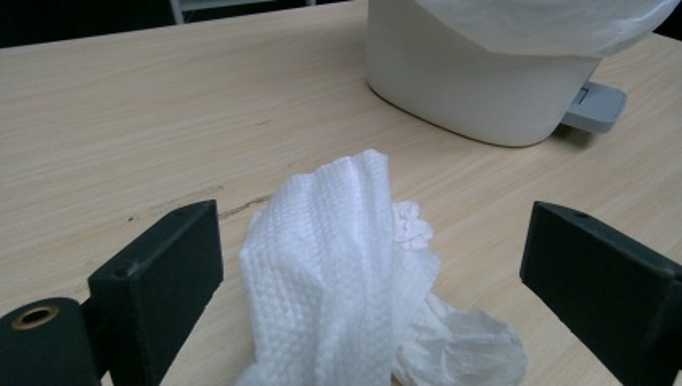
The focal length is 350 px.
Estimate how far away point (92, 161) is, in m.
0.239
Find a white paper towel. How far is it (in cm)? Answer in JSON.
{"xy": [340, 264], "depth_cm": 13.4}
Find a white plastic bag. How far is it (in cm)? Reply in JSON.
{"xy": [517, 28], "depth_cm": 19.4}
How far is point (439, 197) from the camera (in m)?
0.230
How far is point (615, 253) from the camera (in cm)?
6.9
